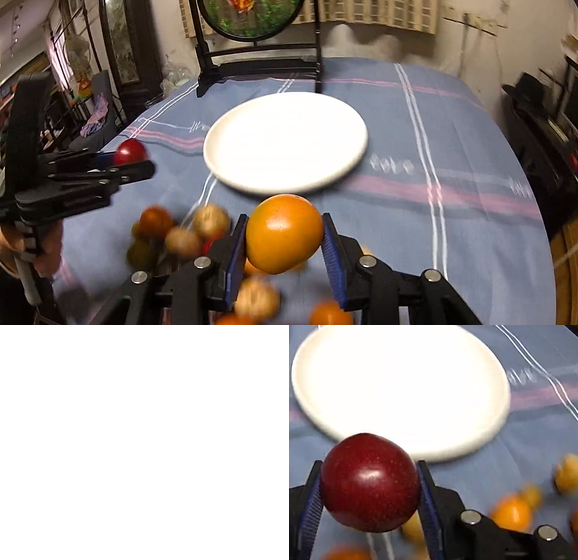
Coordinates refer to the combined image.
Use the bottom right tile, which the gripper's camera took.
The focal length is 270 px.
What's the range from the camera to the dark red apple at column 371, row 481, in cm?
Around 9.0 cm.
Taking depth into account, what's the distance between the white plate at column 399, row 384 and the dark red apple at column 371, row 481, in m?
approx 0.234 m
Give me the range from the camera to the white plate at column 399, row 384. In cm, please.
I'd say 30.8 cm.
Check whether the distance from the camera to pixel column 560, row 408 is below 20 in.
yes
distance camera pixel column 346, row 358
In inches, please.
Looks like 12.3 in.
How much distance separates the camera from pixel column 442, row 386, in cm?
It's 32.3 cm away.
